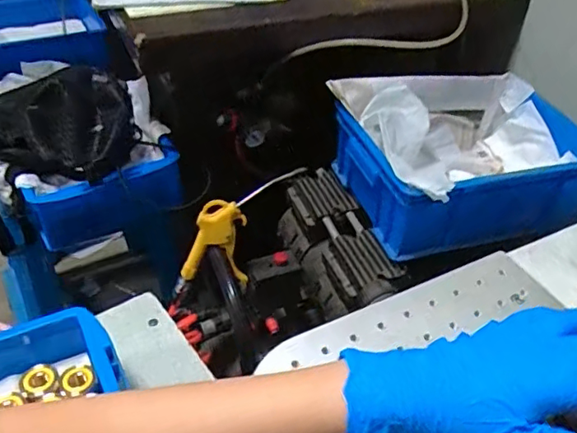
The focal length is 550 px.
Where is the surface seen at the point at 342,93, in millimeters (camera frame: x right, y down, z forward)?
(83, -190, 857)

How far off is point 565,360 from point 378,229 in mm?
515

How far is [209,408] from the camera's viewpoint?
0.972ft

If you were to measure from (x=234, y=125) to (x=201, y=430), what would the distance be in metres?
0.693

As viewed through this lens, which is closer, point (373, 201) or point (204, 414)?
point (204, 414)

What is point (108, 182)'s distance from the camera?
2.766 ft

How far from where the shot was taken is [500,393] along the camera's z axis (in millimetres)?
294

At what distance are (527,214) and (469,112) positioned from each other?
232mm

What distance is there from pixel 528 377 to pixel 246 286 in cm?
59.3

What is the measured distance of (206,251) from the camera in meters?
0.793

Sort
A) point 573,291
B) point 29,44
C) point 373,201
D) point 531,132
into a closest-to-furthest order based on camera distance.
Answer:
point 573,291 → point 373,201 → point 531,132 → point 29,44

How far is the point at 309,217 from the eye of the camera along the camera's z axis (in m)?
0.870

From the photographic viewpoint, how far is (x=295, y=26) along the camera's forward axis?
88.1cm

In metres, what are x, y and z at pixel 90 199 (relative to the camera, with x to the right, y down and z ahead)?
(-0.304, -0.026, 0.856)

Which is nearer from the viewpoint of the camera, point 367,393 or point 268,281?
point 367,393

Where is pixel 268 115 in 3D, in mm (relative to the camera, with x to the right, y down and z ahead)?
(-33, -168, 931)

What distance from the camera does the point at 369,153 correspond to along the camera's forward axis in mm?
792

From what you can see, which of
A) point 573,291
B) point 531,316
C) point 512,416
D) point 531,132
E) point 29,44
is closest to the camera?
point 512,416

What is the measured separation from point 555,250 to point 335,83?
470mm

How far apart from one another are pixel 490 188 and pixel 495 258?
302 millimetres

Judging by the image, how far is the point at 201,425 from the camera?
292 mm

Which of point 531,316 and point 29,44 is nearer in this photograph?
point 531,316

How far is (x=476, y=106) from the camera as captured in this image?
3.123 feet
